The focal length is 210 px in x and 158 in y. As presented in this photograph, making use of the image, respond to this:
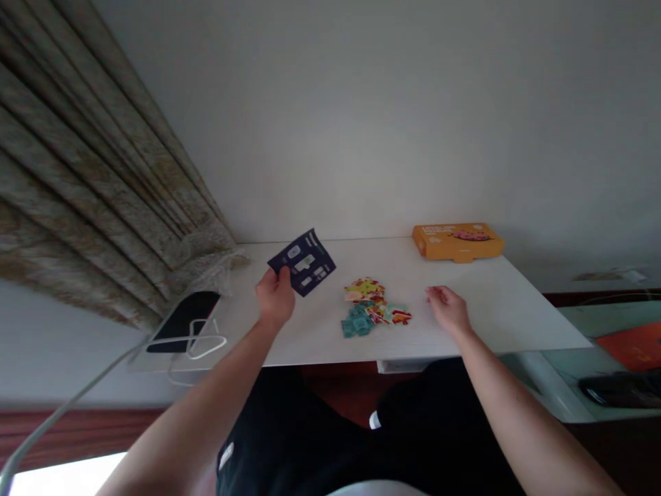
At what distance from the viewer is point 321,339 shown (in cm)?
45.2

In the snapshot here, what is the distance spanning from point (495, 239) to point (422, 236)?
0.214m

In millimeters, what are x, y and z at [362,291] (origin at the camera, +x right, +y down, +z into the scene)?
(75, 135, 490)

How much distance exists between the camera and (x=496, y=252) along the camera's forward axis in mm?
593

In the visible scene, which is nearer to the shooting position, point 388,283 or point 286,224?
point 388,283

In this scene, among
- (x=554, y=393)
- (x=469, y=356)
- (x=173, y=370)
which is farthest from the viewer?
(x=554, y=393)

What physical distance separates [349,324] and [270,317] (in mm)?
179

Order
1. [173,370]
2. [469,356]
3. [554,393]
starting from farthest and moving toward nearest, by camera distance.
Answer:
1. [554,393]
2. [173,370]
3. [469,356]

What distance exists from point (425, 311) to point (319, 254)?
29.8 cm

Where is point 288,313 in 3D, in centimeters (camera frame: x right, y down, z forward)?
(-7.3, 15.4, 38.1)

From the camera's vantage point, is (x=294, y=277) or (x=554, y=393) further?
(x=554, y=393)

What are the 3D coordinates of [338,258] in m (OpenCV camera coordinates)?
(0.025, 0.039, 0.607)

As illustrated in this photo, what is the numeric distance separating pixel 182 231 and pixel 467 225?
0.812 metres

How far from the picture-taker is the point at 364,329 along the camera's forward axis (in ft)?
1.464

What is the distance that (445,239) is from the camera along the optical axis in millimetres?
596

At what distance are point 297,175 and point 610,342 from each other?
1.207m

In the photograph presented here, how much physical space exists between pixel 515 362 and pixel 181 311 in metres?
0.943

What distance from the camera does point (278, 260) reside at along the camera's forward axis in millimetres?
390

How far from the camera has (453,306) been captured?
0.416 m

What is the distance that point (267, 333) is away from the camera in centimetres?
34.4

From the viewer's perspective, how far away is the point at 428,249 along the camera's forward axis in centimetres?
58.7

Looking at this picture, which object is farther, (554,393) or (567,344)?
(554,393)

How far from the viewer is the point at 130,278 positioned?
0.426 m
